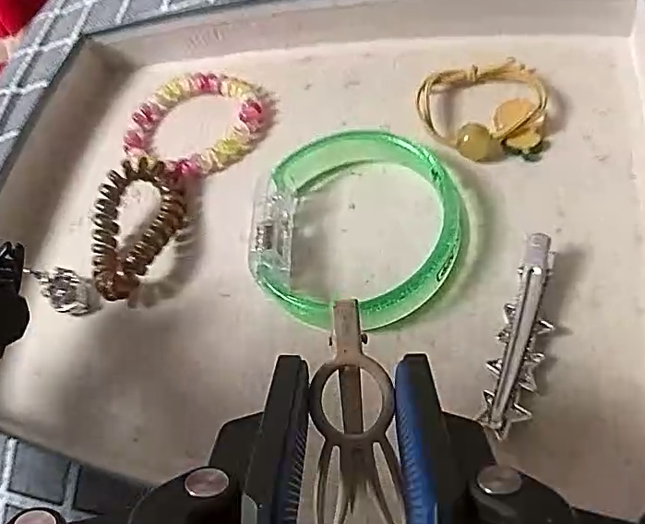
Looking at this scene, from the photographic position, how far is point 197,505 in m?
0.071

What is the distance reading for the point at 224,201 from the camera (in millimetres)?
228

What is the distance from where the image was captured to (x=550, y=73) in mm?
212

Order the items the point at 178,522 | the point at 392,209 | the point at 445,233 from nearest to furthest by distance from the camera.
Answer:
the point at 178,522 < the point at 445,233 < the point at 392,209

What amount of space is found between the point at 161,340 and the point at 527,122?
0.519 ft

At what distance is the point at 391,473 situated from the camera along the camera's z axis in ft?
0.390

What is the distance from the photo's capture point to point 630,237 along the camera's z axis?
0.561 feet

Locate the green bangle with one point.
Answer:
(363, 235)

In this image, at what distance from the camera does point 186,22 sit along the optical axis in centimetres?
26.5

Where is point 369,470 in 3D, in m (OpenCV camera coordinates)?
(0.010, 0.045, 0.118)

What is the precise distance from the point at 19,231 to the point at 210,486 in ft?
0.756

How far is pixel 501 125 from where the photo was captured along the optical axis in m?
0.198

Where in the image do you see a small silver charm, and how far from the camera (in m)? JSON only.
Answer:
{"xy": [65, 292], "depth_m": 0.228}

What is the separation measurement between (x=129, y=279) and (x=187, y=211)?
0.125 feet

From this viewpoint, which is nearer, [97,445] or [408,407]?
[408,407]

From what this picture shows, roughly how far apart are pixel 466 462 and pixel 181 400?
134mm

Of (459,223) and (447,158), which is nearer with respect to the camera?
(459,223)

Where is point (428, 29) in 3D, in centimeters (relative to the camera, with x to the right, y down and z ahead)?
(4.7, -10.4, 23.5)

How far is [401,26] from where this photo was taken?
0.781 ft

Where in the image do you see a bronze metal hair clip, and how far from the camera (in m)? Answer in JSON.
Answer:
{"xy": [352, 422], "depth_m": 0.123}
